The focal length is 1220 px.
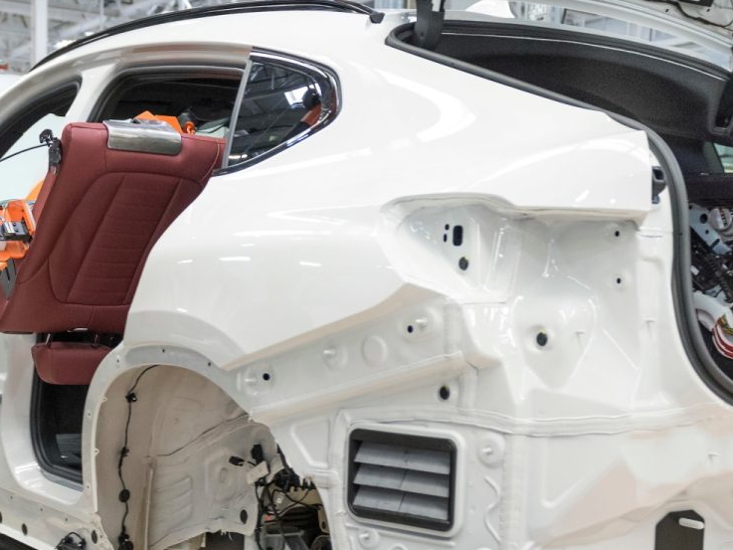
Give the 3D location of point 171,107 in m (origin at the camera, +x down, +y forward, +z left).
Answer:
(-0.49, 3.57, 0.58)

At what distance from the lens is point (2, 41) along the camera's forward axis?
65.7 ft

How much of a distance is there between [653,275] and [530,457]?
33cm

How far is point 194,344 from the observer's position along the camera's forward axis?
2.20m

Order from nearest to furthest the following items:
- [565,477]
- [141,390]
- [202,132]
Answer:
1. [565,477]
2. [141,390]
3. [202,132]

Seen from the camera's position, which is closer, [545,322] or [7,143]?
[545,322]

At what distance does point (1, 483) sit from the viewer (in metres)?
3.14

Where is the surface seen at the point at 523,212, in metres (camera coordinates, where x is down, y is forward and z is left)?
(-0.09, 1.82, -0.23)

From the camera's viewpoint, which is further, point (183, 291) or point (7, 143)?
point (7, 143)

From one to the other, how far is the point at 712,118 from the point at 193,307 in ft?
3.99

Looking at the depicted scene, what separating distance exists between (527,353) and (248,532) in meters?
0.92

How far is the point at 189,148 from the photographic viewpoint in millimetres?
2694

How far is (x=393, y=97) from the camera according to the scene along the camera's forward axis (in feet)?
7.13

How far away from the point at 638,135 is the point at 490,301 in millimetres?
347

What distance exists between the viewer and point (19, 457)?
310 cm

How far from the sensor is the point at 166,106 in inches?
140

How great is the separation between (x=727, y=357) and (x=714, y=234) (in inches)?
10.1

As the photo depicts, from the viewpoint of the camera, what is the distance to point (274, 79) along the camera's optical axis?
95.8 inches

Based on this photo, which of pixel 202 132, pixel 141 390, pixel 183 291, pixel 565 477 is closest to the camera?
pixel 565 477

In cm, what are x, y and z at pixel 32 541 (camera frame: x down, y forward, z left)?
(68, 303, 85)

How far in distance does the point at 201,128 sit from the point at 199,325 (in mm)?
1484

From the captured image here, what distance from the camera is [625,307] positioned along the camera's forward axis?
6.11ft

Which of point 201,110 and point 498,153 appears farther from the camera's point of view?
point 201,110
